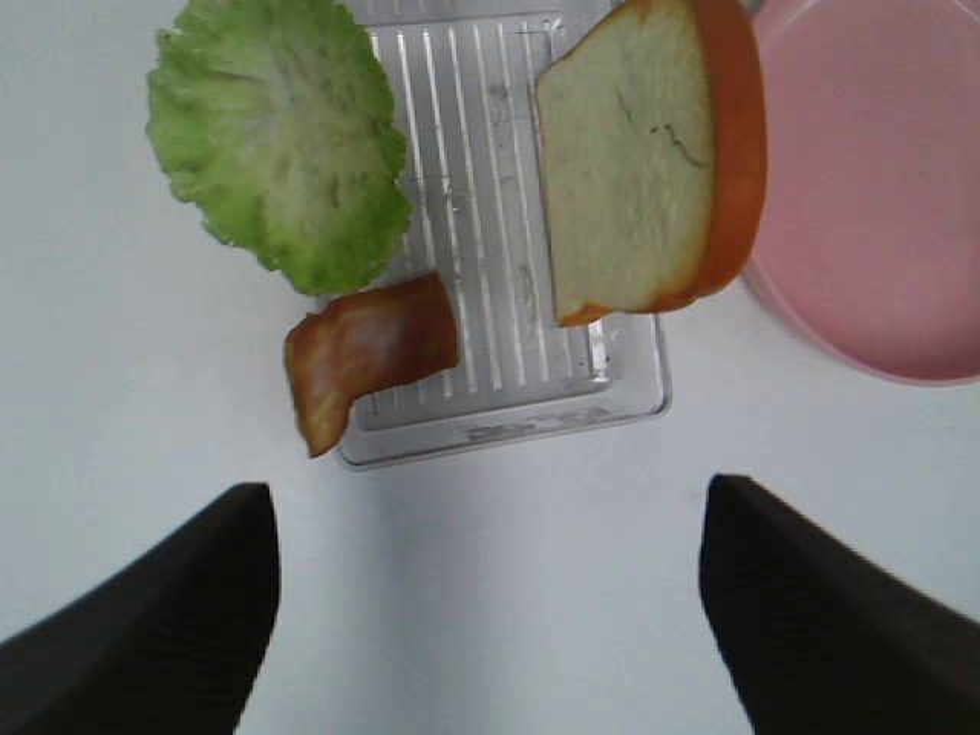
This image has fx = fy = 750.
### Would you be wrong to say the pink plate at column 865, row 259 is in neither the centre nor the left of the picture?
no

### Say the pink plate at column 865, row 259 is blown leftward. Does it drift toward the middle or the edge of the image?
the middle

